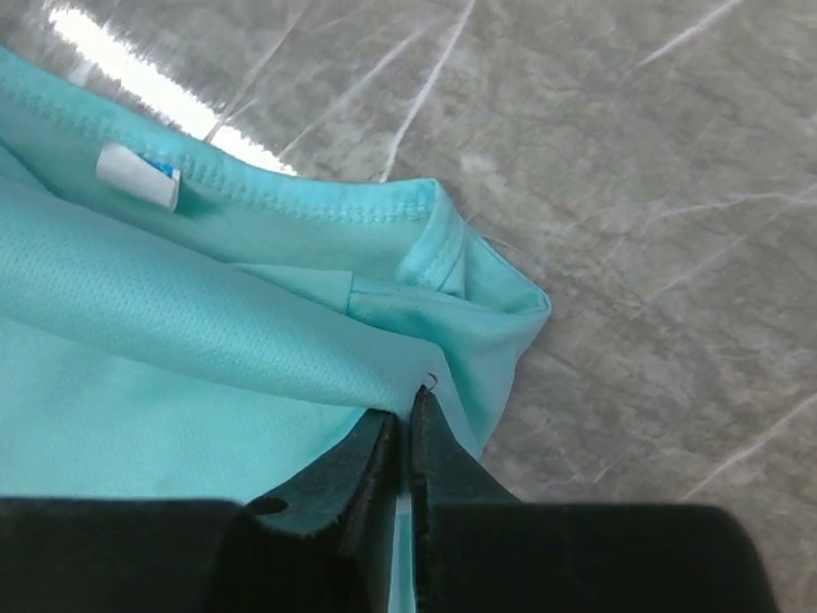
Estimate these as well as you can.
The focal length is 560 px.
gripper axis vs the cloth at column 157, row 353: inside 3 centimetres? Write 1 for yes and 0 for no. 0
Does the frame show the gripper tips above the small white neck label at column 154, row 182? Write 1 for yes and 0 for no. 0
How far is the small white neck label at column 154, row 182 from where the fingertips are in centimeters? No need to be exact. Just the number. 11
